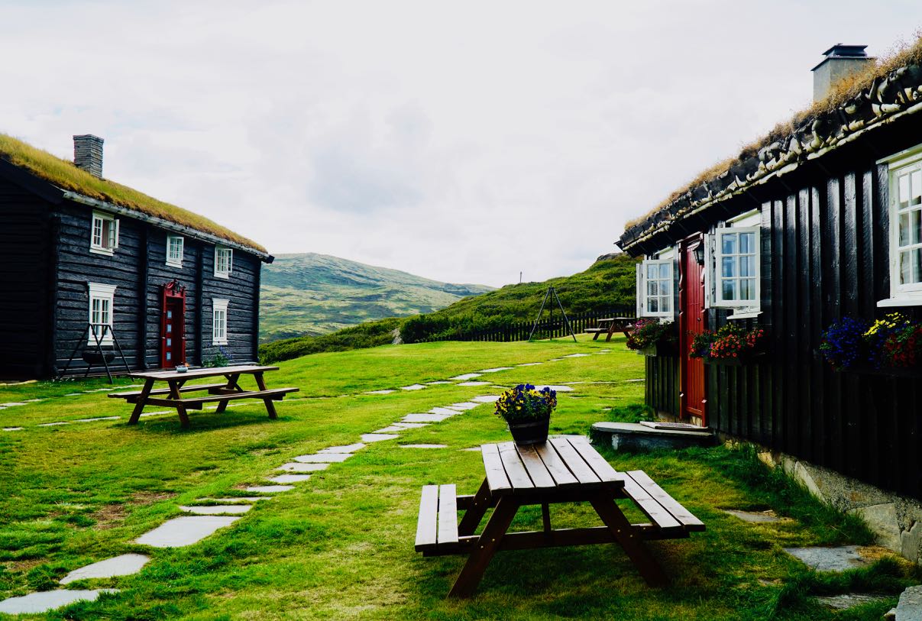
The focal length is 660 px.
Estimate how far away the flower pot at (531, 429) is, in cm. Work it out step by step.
Edges: (509, 431), (549, 423)
Physical size ≈ 29.7 cm
Apparent size = √((549 − 509)² + (431 − 423)²) = 41 px
Depth = focal length × physical size / apparent size = 660 × 29.7 / 41 = 478.1 cm
